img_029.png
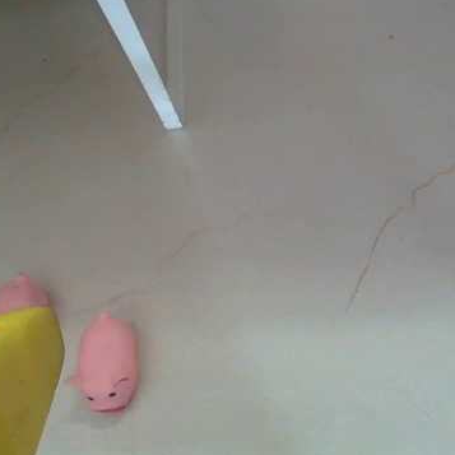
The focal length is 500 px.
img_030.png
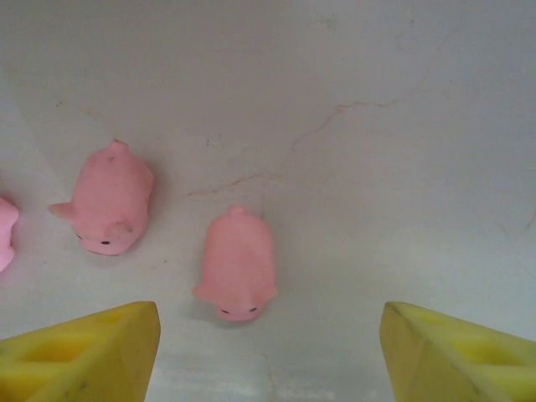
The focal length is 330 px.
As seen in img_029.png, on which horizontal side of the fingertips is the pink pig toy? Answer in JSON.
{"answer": "left"}

